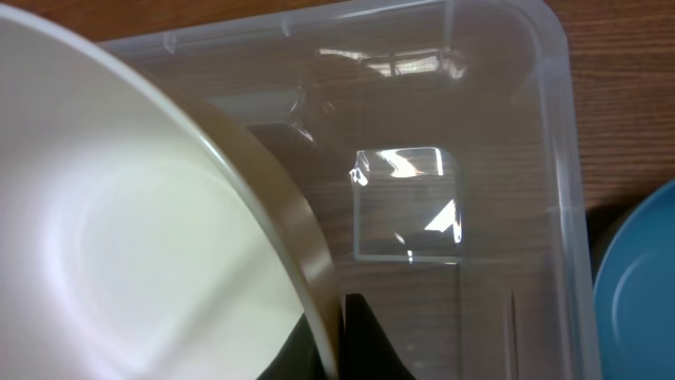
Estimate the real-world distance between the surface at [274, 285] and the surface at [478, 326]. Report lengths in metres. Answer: 0.149 m.
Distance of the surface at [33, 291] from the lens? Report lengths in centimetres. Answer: 14.5 cm.
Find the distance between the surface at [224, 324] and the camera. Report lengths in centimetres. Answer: 13.6 cm.
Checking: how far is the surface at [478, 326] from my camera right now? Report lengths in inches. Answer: 8.4 in.
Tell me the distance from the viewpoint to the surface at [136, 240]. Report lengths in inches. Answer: 5.5 in.
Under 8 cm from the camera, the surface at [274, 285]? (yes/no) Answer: No.
